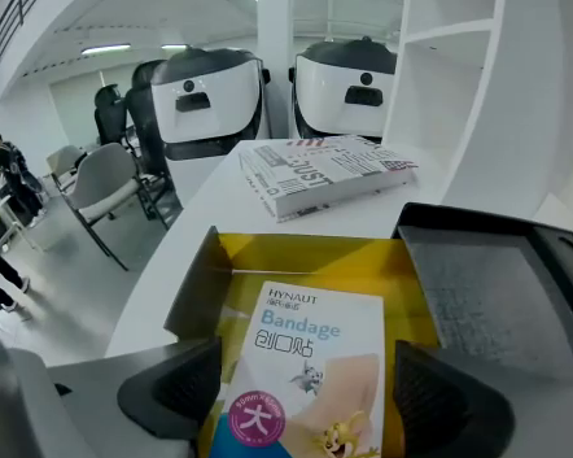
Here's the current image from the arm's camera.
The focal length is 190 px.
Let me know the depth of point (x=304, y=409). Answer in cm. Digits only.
8.3
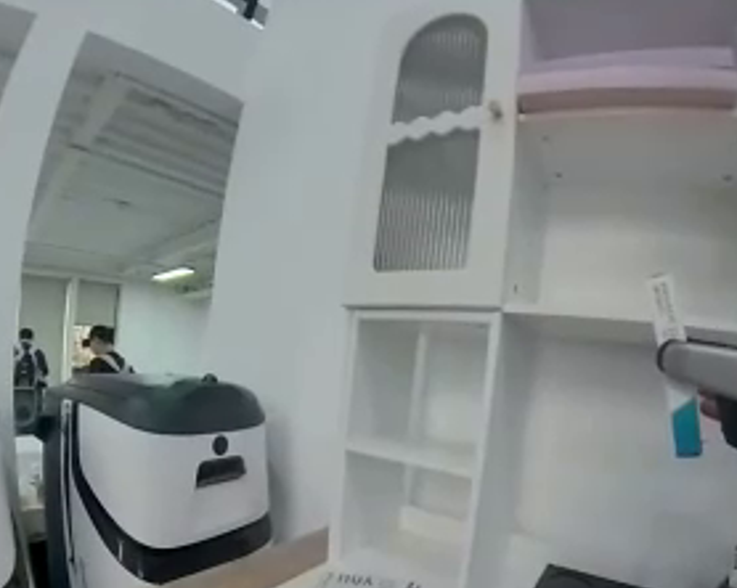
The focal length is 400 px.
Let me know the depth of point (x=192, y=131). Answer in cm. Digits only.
267.2
